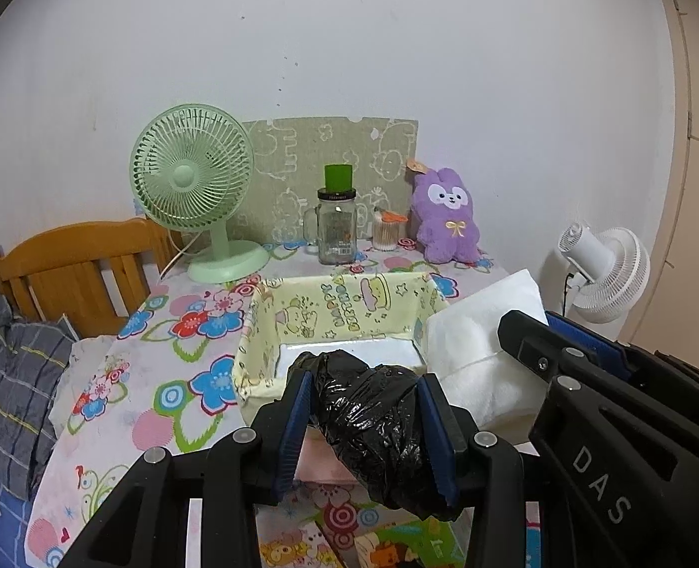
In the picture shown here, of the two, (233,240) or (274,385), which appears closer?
(274,385)

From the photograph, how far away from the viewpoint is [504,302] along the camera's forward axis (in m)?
0.15

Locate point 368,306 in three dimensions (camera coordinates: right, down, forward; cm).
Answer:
(2.2, 2.6, 35.4)

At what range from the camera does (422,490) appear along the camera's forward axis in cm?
8.6

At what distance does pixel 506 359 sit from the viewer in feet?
0.44

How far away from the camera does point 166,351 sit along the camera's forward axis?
0.36 metres

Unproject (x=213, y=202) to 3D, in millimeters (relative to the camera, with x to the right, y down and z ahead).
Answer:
(-215, -130, 442)

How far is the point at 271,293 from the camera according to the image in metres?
0.33

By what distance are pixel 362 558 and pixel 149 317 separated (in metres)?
0.47

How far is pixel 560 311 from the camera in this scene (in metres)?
0.72

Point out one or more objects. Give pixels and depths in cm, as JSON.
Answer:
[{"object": "yellow fabric box", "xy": [279, 330], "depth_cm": 35.6}, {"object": "crumpled black plastic bag", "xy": [379, 430], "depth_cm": 9.8}, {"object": "small jar", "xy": [384, 230], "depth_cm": 63.4}, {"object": "green desk fan", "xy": [192, 185], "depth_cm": 40.9}, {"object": "purple plush rabbit", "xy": [447, 220], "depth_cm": 58.5}]

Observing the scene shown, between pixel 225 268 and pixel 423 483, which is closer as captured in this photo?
pixel 423 483

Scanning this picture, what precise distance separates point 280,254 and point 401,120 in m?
0.39

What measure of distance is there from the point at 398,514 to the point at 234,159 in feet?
1.60

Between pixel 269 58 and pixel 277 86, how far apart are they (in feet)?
0.24

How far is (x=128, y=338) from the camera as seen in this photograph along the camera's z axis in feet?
1.26

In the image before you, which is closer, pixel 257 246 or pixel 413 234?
pixel 257 246

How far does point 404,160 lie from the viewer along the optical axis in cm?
64.6
